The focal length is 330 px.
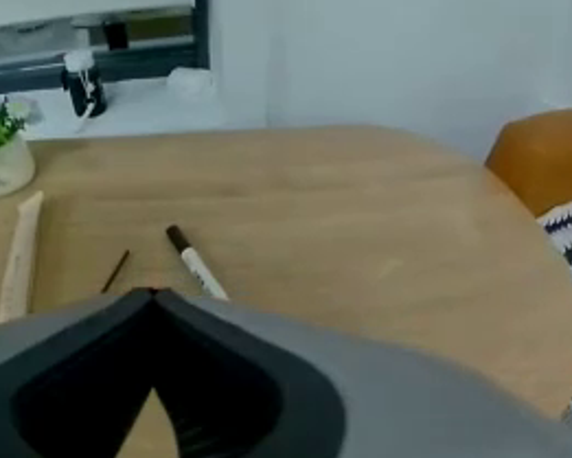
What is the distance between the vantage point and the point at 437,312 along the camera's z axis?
1.182 ft

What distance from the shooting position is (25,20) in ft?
1.561

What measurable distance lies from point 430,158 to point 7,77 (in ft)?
3.597

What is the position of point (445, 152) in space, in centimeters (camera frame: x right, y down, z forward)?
(26.8, -11.2, 56.1)

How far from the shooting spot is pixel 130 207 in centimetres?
39.5

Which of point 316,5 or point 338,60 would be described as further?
point 338,60

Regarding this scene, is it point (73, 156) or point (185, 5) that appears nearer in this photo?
point (73, 156)

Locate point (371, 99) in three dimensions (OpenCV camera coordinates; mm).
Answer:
(198, -267, 719)

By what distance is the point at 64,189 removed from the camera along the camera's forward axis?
0.393 meters

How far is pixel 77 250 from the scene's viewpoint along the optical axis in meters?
0.335

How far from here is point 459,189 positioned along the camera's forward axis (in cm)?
49.7

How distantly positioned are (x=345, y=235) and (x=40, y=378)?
0.378 metres

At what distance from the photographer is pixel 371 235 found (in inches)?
16.55

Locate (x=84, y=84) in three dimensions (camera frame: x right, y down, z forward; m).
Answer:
(-0.423, -0.303, 0.572)

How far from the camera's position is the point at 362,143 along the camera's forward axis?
21.78 inches

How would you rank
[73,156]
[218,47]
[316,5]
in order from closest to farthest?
[73,156], [316,5], [218,47]

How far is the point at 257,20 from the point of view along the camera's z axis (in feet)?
1.721

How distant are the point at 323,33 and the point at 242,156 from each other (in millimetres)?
309

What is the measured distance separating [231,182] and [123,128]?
0.350 meters

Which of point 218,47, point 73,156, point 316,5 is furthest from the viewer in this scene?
point 218,47

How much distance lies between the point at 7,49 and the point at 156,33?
23.34 inches

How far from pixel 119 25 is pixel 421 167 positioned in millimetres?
1054

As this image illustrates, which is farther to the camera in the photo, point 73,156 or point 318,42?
point 318,42
